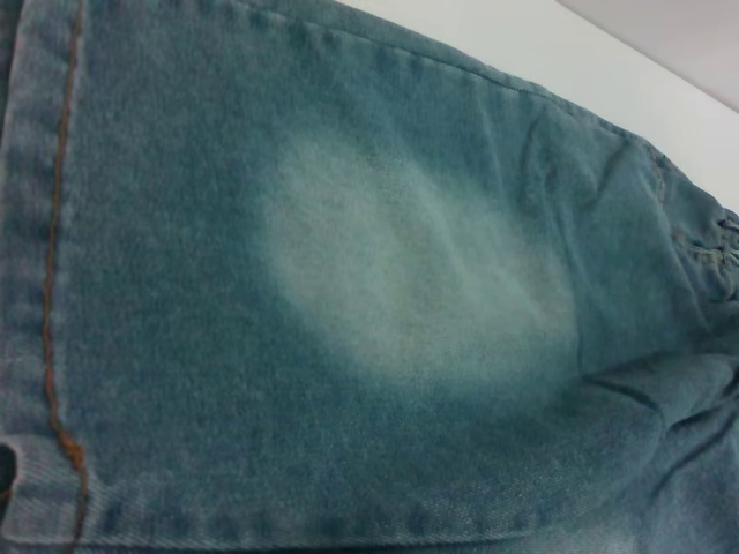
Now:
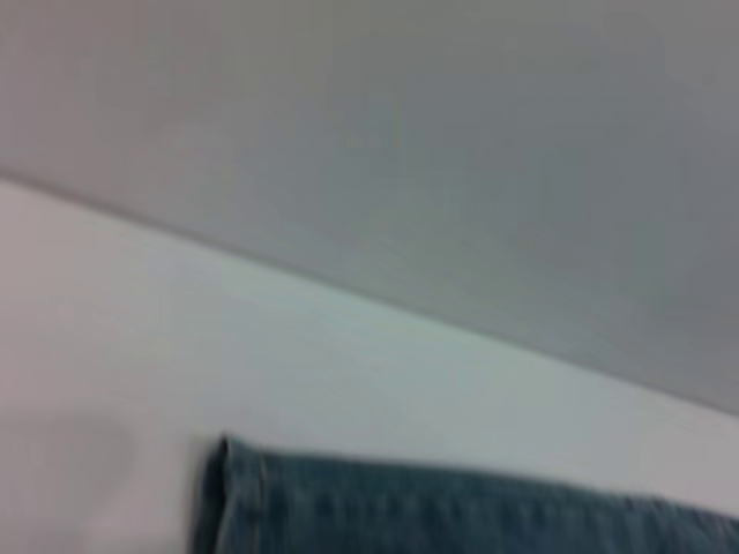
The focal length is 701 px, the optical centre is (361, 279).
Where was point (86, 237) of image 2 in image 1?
out of view
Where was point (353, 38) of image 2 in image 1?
out of view
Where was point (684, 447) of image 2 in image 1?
[563, 46]
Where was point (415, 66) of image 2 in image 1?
out of view
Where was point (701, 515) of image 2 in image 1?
[572, 103]
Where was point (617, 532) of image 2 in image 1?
[492, 98]
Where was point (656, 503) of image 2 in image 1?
[532, 84]
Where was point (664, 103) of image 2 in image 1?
out of view
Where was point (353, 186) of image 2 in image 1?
out of view
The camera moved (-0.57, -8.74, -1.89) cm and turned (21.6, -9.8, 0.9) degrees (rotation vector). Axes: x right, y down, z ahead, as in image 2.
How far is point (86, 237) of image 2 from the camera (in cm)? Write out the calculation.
Same point in image 1: out of view, so can't triangulate
Depth ≈ 29.2 cm
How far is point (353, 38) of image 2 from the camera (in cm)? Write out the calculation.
Same point in image 1: out of view, so can't triangulate
Depth ≈ 24.4 cm
